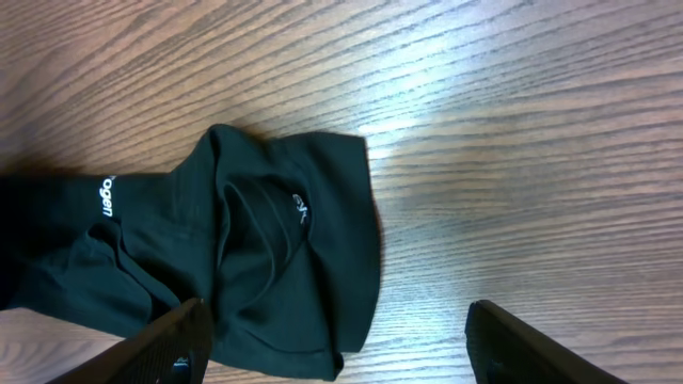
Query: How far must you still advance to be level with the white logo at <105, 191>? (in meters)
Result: 0.192
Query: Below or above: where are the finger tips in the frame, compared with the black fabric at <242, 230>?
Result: below
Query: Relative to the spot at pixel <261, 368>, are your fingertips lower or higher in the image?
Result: higher
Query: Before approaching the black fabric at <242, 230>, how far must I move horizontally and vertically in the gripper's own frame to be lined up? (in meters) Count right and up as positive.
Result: -0.070, -0.060
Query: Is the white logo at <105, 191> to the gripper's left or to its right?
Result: left
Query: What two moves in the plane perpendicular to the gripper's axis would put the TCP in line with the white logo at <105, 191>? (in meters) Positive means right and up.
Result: -0.199, -0.051
